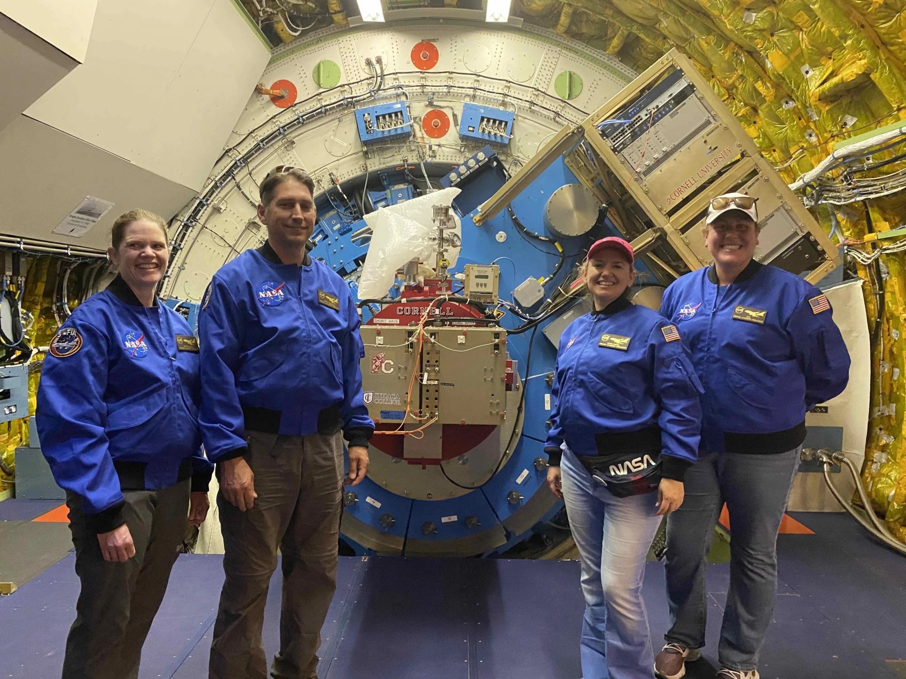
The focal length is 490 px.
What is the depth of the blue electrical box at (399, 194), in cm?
485.9
